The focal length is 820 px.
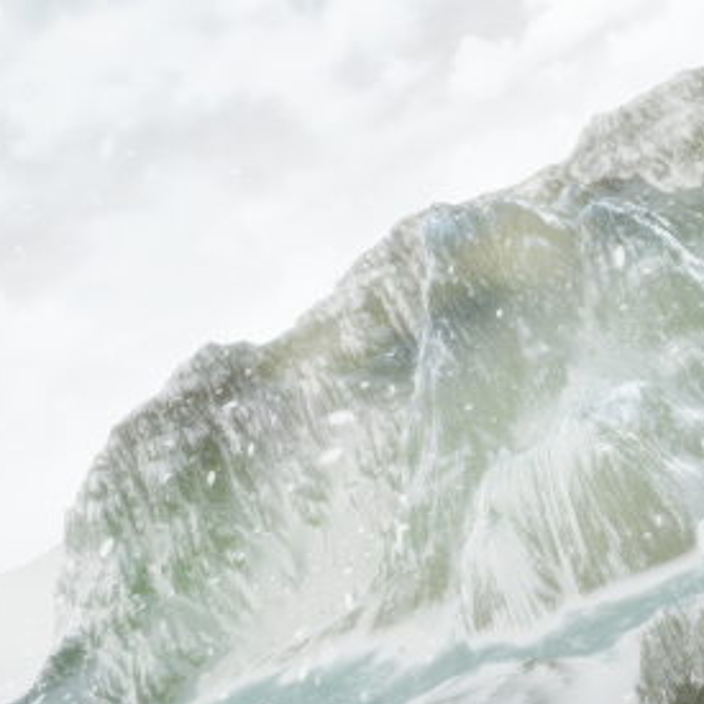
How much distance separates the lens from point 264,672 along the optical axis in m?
12.4

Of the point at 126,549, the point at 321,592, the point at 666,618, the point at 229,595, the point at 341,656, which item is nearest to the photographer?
the point at 666,618

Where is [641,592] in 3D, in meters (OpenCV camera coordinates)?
(2.94, 2.43, 8.07)

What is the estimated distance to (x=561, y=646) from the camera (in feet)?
27.1

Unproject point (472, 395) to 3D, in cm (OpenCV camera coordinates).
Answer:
(204, 72, 1337)

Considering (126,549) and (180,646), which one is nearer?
(180,646)

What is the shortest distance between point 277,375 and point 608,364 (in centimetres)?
774

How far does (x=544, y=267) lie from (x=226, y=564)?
312 inches

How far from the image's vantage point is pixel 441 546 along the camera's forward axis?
11598mm

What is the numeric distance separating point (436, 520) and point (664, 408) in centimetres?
373

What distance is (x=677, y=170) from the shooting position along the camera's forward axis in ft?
54.8

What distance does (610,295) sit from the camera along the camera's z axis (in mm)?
13635

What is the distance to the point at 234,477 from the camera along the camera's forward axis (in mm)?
16405

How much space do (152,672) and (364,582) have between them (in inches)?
140

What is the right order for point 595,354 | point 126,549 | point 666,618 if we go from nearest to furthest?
point 666,618, point 595,354, point 126,549

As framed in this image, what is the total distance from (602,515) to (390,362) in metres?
9.16

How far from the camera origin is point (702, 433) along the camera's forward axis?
32.1 ft

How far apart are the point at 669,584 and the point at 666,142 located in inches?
476

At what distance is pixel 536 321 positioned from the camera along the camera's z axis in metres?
14.2

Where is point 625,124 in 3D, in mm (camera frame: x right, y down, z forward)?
(6296, -5189, 17976)

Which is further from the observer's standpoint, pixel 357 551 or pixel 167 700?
pixel 357 551

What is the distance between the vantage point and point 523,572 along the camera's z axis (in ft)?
29.2
